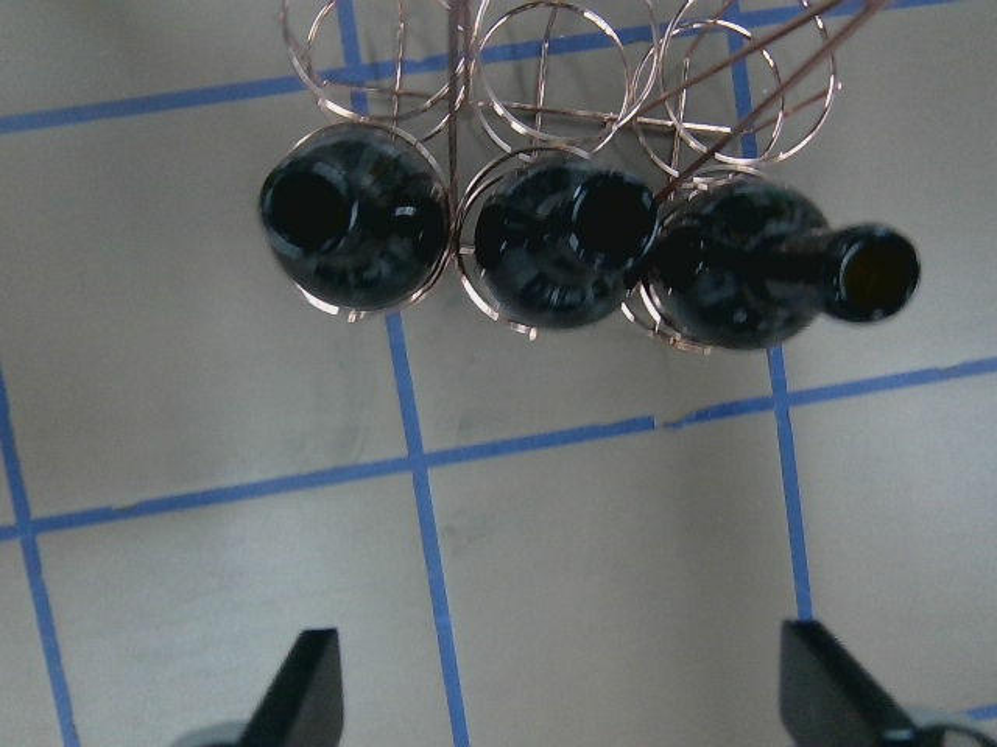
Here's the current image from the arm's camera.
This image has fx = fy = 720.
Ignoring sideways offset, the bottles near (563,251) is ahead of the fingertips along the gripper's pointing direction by 7.6 cm.
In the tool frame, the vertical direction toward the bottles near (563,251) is up.
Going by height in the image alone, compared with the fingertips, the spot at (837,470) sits higher.
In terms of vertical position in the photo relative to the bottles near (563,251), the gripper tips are further down.
